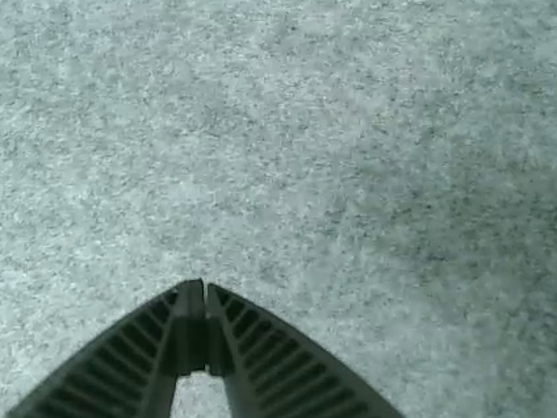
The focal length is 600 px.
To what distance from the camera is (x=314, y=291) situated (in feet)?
0.78

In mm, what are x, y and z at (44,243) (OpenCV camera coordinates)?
(-92, 14, 228)

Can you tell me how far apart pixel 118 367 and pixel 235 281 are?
133mm

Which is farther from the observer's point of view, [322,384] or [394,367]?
[394,367]

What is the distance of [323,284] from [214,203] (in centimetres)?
5.4

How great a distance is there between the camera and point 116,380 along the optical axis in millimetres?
99

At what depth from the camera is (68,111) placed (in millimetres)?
222

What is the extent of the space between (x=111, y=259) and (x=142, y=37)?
0.284ft

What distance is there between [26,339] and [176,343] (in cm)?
14.2

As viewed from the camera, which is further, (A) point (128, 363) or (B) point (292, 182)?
(B) point (292, 182)

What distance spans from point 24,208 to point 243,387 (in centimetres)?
15.9

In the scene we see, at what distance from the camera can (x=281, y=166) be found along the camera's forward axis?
230 millimetres

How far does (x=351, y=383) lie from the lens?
3.83 inches

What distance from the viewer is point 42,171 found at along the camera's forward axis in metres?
0.23

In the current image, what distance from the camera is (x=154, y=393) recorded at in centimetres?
10.0

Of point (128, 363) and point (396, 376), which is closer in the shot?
point (128, 363)

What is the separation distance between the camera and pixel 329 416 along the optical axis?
91 mm

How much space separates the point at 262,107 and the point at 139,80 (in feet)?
0.16

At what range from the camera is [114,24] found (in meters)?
0.22

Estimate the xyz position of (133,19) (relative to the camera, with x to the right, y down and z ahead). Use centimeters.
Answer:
(-5.5, -7.2, 22.0)

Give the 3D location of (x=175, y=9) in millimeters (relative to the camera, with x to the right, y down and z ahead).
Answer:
(-39, -75, 221)
